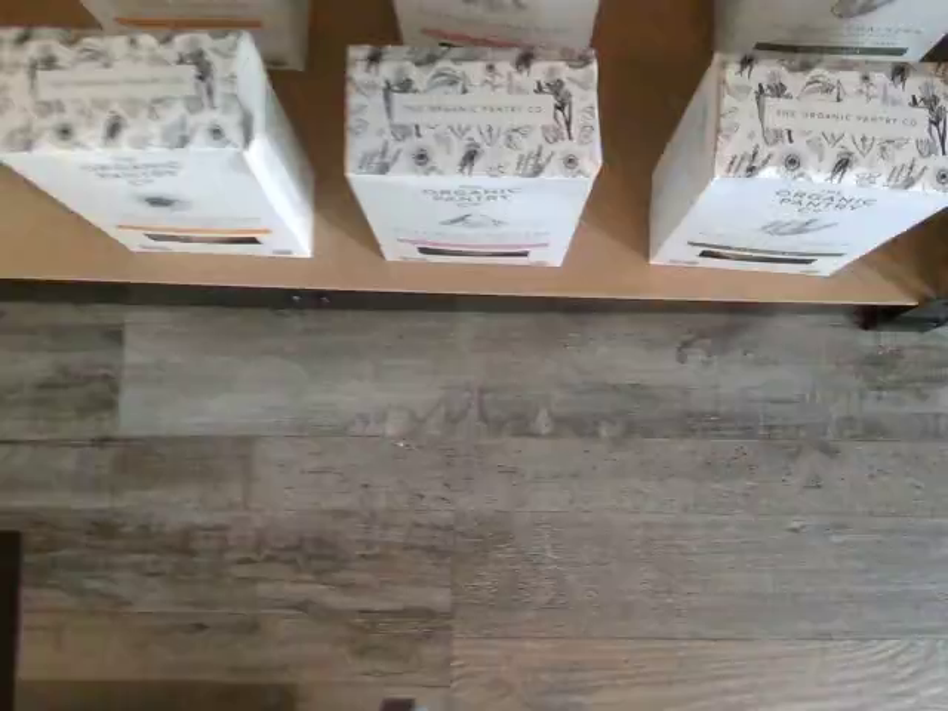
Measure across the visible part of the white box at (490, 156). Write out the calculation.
Actual size ≈ 12.1 cm
Edge pixels: (346, 154), (600, 158)
Size in the image = sqrt((600 - 346)^2 + (158 - 154)^2) = 254 px
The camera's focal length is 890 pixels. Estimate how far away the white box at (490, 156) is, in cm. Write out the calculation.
Distance from the camera = focal length * actual size / size in the image = 890 * 12.1 / 254 = 42.4 cm
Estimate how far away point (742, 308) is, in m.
0.67
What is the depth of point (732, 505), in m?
0.65
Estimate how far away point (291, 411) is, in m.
0.66
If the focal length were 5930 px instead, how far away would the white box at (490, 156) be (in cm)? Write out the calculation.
Distance from the camera = focal length * actual size / size in the image = 5930 * 12.1 / 254 = 282.5 cm
